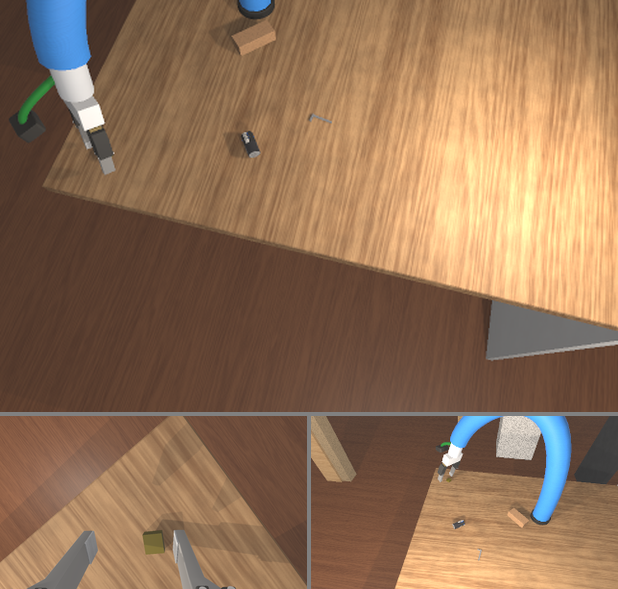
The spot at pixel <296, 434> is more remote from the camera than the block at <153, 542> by 633 mm.
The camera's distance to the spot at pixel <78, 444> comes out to 958 mm.
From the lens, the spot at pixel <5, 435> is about 1023 mm away.
